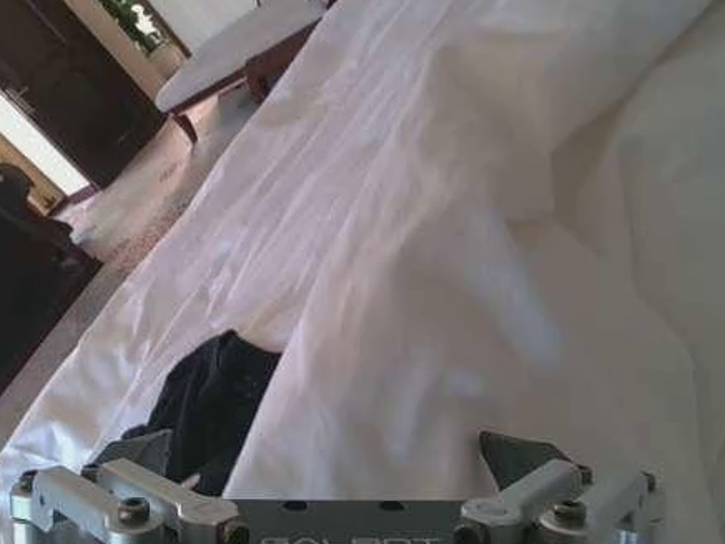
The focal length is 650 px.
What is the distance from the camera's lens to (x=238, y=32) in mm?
3896

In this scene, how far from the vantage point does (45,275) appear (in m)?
3.361

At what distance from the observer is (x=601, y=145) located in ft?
0.993

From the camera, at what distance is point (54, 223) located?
343.1cm

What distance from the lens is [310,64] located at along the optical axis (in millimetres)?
1417

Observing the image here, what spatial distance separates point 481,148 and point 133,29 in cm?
583.9

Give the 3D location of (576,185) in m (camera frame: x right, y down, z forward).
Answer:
(0.090, -0.036, 0.288)

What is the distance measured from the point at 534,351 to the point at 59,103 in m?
5.273

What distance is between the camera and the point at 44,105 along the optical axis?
4.673m

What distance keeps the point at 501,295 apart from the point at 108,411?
0.740 meters

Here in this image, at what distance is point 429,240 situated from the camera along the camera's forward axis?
241 mm

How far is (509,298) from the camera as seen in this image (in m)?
0.229

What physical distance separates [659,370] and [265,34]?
11.611ft

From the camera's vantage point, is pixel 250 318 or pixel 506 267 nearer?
pixel 506 267

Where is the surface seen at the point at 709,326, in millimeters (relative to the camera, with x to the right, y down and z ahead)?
(140, 23, 279)

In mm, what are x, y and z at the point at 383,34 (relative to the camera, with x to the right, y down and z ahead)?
(35, -433, 1210)

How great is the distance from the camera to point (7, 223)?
3.230 metres

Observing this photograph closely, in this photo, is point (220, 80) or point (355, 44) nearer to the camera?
point (355, 44)

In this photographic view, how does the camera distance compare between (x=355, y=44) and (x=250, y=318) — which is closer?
(x=250, y=318)

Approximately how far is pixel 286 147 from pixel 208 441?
2.090 ft

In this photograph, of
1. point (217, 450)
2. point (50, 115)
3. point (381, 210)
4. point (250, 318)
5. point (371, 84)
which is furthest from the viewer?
point (50, 115)

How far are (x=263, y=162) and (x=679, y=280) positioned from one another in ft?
3.052

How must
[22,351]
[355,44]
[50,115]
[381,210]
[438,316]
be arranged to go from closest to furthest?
[438,316], [381,210], [355,44], [22,351], [50,115]
